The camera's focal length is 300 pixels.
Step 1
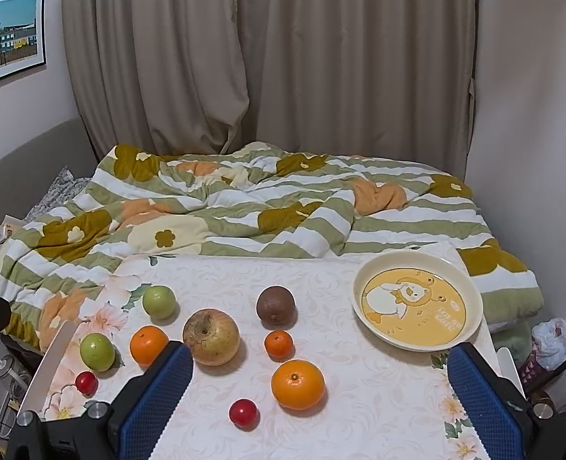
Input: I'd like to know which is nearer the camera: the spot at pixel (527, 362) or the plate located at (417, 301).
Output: the plate located at (417, 301)
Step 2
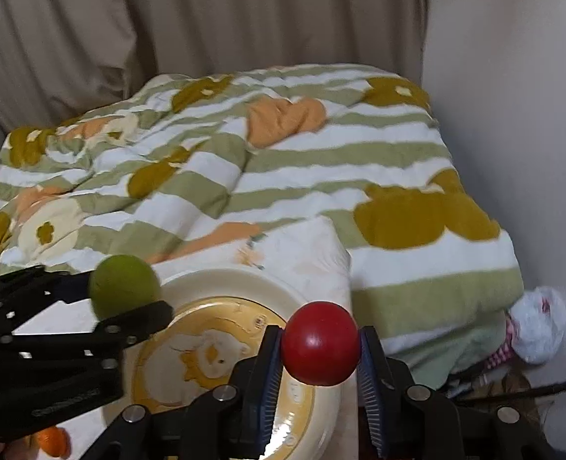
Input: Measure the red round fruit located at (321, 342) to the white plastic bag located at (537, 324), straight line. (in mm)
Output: My estimate is 598 mm.
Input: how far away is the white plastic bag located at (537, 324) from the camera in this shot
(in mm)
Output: Somewhere near 422 mm.
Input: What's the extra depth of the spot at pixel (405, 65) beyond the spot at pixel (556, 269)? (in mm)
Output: My estimate is 609 mm.
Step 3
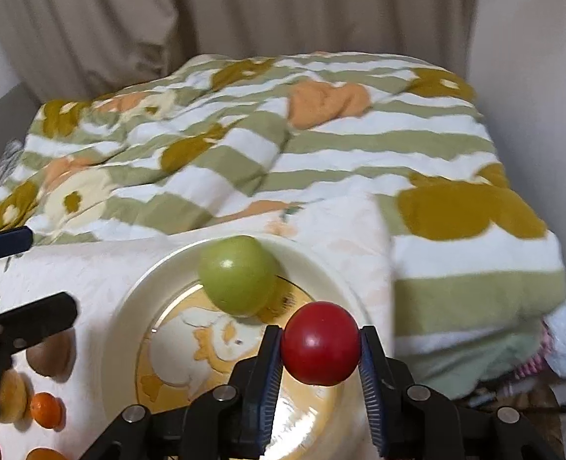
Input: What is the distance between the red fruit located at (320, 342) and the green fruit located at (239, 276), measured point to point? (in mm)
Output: roughly 101 mm
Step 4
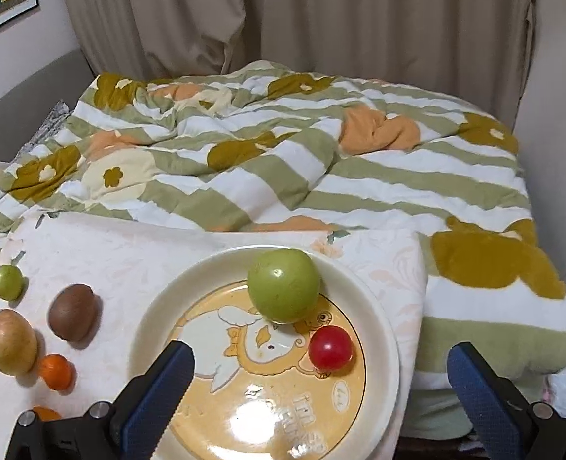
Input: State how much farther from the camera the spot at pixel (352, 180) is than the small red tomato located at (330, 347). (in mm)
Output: Looks like 465 mm.
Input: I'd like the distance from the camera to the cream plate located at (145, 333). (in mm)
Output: Close to 218 mm.
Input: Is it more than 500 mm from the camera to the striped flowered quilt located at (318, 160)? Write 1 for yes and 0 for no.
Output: 1
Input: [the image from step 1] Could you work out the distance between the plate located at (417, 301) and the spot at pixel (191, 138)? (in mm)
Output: Best guess: 1399 mm.
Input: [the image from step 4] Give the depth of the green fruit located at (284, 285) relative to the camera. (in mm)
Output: I'd say 206 mm.
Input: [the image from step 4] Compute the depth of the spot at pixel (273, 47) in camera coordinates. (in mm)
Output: Close to 1164 mm.
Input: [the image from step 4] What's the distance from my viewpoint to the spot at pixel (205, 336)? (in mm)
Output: Looks like 234 mm.
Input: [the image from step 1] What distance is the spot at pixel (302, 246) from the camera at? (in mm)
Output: Somewhere near 762 mm.
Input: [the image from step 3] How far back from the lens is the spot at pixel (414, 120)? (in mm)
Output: The depth is 626 mm.
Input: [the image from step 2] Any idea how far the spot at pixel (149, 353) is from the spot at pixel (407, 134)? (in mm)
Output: Looks like 685 mm.
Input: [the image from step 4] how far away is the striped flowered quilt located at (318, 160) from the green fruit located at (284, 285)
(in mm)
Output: Around 501 mm, point to point.
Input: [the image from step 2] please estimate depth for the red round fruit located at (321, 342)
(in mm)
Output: Its depth is about 102 mm.
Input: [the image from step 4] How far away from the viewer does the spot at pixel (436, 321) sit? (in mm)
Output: The camera is 342 mm from the spot at pixel (436, 321).
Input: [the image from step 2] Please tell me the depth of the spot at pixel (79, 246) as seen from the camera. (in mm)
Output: Approximately 636 mm.
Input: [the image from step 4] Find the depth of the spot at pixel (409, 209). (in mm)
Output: Roughly 524 mm.
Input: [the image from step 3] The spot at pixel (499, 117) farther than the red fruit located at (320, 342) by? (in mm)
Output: The spot at pixel (499, 117) is 613 mm farther back.
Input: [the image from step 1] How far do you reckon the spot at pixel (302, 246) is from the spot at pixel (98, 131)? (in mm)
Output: Roughly 1518 mm in a straight line.
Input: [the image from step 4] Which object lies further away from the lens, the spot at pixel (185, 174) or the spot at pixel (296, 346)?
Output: My answer is the spot at pixel (185, 174).
